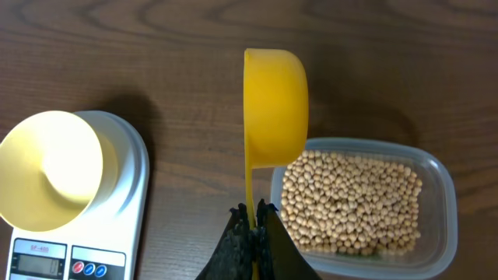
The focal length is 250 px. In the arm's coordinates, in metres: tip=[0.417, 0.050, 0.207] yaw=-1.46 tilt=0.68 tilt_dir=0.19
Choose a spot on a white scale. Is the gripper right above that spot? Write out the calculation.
White scale: at (131, 194)
Where the gripper would land: (258, 211)
Offset right in the picture ≈ -0.145 m
Offset up in the picture ≈ 0.019 m
Picture right, in the arm's axes = (cos(yaw), sin(yaw)) = (cos(-1.46), sin(-1.46)) = (0.111, -0.994)
Picture up, in the arm's axes = (-sin(yaw), cos(yaw)) = (0.994, 0.111)
Move = offset right × picture right + offset up × picture up = -0.145 × (0.111, -0.994) + 0.019 × (0.994, 0.111) = (0.003, 0.146) m
New position = tip + move = (0.417, 0.050) + (0.003, 0.146) = (0.420, 0.196) m
Distance to move = √(0.003² + 0.146²) = 0.146 m
Lined up (within 0.02 m)? 0.146 ≥ 0.02, so no
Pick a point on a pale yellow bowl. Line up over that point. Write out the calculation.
Pale yellow bowl: at (51, 169)
Where the gripper would land: (258, 211)
Offset right in the picture ≈ -0.235 m
Offset up in the picture ≈ 0.046 m
Picture right, in the arm's axes = (cos(yaw), sin(yaw)) = (cos(-1.46), sin(-1.46)) = (0.111, -0.994)
Picture up, in the arm's axes = (-sin(yaw), cos(yaw)) = (0.994, 0.111)
Move = offset right × picture right + offset up × picture up = -0.235 × (0.111, -0.994) + 0.046 × (0.994, 0.111) = (0.020, 0.239) m
New position = tip + move = (0.417, 0.050) + (0.020, 0.239) = (0.437, 0.289) m
Distance to move = √(0.020² + 0.239²) = 0.240 m
Lined up to begin with (within 0.02 m)? 0.240 ≥ 0.02, so no
